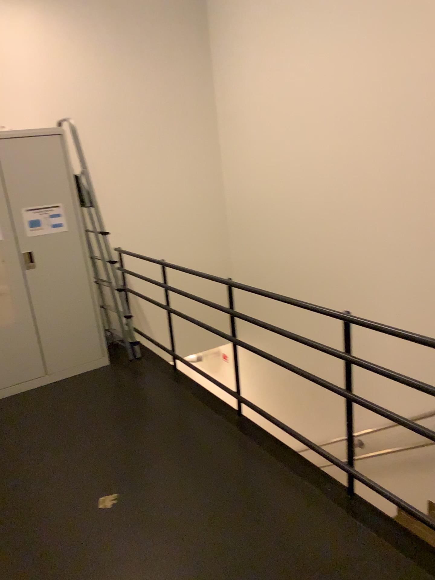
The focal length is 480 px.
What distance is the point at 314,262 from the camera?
3.94 m

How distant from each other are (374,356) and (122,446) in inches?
73.6

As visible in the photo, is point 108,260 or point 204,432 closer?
point 204,432

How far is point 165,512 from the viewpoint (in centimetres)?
223

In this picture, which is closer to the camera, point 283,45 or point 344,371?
point 344,371

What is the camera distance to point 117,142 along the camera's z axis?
14.2 ft

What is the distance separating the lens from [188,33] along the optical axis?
4492 millimetres

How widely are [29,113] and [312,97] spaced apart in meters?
2.26

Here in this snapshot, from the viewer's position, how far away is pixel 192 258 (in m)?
4.95

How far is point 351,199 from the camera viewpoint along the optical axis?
3.47m

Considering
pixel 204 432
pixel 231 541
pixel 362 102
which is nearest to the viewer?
pixel 231 541

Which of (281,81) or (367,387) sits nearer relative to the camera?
(367,387)

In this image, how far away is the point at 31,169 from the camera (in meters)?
3.50

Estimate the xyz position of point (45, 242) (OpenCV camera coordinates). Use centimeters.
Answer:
(-130, -31, 364)

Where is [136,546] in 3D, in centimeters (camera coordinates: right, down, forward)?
(-34, 112, 205)

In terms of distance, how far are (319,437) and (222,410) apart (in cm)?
133

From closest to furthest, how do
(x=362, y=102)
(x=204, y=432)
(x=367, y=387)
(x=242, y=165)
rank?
(x=204, y=432), (x=362, y=102), (x=367, y=387), (x=242, y=165)

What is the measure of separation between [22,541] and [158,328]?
93.3 inches

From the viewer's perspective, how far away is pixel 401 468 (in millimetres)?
3629

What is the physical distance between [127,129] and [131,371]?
2161mm

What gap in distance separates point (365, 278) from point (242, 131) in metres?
1.86

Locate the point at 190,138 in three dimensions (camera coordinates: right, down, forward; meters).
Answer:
(-0.26, -1.42, 4.69)

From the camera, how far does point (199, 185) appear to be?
4836 mm
